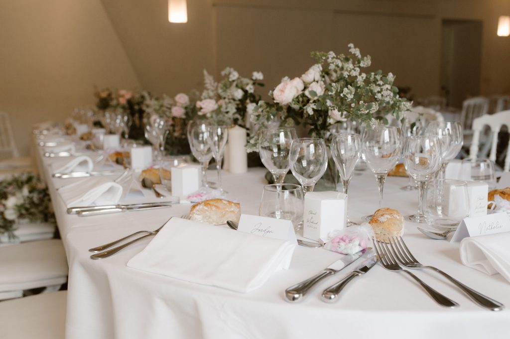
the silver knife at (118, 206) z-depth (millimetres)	1379
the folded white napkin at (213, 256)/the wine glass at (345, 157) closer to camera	folded white napkin
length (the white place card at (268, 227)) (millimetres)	89
